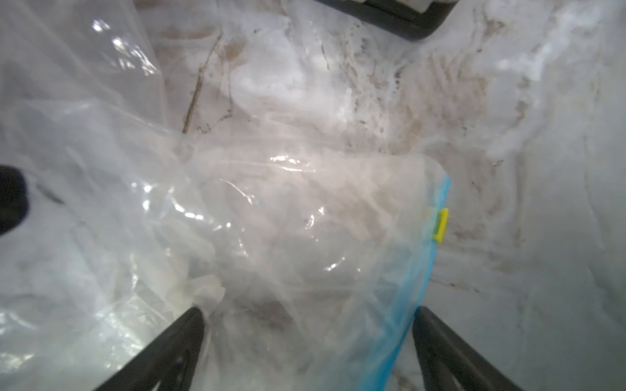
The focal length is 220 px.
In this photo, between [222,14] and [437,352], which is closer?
[437,352]

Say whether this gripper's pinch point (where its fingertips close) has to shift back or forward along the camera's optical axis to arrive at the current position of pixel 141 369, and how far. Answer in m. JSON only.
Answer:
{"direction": "back", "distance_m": 0.032}

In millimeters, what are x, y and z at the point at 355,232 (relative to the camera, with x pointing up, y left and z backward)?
(-17, -23, -106)

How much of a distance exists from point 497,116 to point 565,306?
0.09 meters

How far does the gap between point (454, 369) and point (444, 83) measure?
0.12 m

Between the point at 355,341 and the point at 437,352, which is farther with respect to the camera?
the point at 355,341

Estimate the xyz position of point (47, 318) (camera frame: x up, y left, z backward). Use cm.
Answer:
(-5.1, 11.5, -9.7)

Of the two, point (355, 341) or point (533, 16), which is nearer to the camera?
point (355, 341)

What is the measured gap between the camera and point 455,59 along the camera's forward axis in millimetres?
117

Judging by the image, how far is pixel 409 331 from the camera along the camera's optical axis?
103 mm

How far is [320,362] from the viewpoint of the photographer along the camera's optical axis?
0.10 m

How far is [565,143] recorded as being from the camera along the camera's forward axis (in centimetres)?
11.5

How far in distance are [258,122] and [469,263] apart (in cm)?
12.3

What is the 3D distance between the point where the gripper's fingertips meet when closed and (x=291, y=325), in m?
0.01

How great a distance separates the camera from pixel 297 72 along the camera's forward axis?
0.11m

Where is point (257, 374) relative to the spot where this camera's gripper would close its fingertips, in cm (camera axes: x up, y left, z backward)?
(-2.5, 2.3, -0.3)

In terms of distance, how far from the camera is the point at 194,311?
0.09 metres

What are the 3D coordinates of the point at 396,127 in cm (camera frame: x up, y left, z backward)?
(3.2, -4.5, -11.2)

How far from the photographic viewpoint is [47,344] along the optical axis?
0.315 feet

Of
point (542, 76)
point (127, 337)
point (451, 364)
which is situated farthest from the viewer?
point (542, 76)

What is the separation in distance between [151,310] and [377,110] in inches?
5.48

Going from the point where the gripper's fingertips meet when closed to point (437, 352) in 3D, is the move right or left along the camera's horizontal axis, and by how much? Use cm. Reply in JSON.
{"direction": "right", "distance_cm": 4.6}

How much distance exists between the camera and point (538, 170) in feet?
0.37

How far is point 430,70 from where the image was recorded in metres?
0.12

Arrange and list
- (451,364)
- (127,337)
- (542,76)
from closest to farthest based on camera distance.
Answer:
1. (451,364)
2. (127,337)
3. (542,76)

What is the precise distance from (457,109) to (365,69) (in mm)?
52

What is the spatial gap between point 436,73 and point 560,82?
6.9 cm
